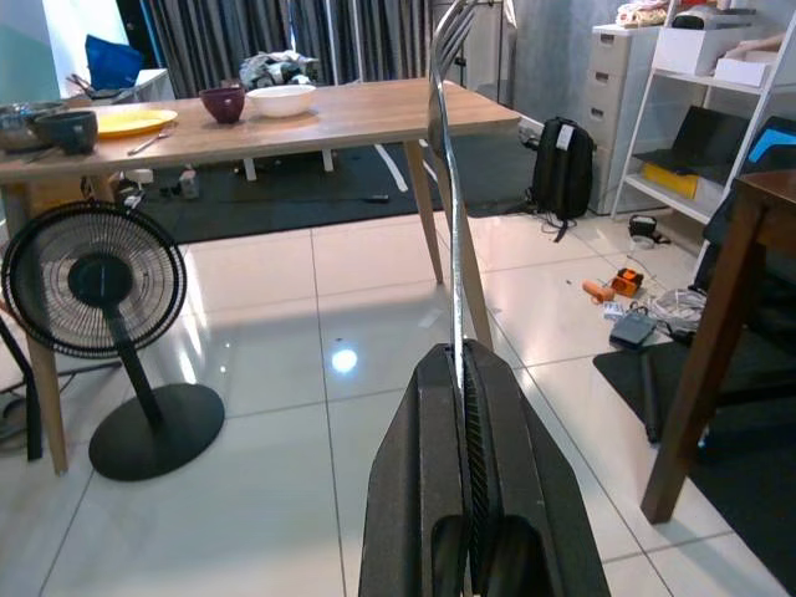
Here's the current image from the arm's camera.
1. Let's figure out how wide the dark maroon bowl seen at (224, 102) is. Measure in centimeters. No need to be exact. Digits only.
7
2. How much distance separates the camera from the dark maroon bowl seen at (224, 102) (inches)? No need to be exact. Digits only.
39
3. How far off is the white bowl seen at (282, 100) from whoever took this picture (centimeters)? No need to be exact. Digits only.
100
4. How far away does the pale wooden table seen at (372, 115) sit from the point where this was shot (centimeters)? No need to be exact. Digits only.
99
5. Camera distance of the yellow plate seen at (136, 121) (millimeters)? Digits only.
1017
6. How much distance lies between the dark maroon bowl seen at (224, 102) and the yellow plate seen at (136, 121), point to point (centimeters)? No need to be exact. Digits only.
19
